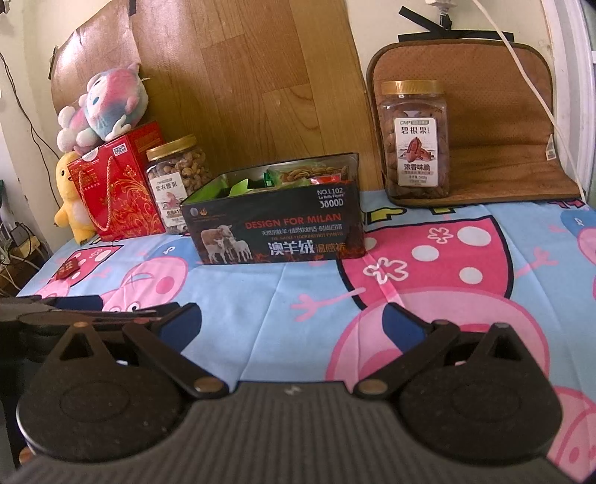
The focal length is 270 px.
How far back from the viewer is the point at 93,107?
1.203ft

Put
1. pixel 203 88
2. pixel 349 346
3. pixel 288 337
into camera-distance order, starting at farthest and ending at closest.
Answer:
pixel 203 88
pixel 288 337
pixel 349 346

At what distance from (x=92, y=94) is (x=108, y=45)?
153mm

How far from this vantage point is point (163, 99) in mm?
460

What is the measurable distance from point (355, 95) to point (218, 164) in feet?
0.941

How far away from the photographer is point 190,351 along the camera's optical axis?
21.5 cm

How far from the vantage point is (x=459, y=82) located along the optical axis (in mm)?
330

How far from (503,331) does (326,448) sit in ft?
0.227

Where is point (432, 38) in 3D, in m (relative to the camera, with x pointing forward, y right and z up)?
(0.313, 0.228, 0.320)

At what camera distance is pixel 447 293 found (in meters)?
0.202

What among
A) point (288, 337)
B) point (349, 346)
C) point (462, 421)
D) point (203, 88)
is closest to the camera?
point (462, 421)

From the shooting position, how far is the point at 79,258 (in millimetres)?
461

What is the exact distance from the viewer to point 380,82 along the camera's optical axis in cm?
37.1

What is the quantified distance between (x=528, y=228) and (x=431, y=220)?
0.420 ft

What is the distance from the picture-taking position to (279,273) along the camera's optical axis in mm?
283

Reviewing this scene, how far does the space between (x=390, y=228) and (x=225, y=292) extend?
0.198 metres

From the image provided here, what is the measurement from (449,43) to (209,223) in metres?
0.447

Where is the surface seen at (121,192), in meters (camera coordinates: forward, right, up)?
(0.432, -0.306, 0.083)

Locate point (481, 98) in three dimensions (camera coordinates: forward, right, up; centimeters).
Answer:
(33.1, 31.4, 23.0)

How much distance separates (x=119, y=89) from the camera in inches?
14.54

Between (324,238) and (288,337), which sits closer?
(288,337)

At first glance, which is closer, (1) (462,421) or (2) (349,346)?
(1) (462,421)

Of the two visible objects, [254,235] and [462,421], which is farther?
[254,235]
